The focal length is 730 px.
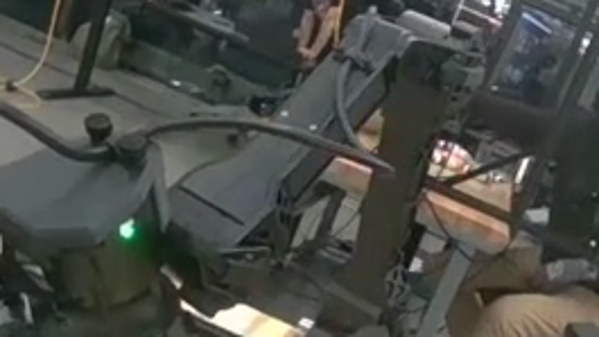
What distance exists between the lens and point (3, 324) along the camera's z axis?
1.250 ft

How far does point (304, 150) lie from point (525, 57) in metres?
3.453

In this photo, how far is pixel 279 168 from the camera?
0.475 metres

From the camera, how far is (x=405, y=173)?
0.629 meters

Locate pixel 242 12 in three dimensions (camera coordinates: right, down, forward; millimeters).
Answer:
(-326, -962, 4750)

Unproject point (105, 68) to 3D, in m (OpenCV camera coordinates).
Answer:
(-1.268, -0.654, 5.231)

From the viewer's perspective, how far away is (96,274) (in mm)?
368

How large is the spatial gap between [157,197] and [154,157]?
0.022 m

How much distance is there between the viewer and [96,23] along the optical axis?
5.160m

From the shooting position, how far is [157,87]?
200.83 inches

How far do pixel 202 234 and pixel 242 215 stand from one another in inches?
1.14

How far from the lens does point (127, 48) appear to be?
514.2 centimetres

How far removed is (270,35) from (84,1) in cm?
132.9

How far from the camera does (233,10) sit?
477.1 cm

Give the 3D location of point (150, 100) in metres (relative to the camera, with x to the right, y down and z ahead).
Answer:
(-0.963, -0.441, 5.143)

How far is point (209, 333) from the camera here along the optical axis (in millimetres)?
831

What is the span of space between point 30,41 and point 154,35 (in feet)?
3.009
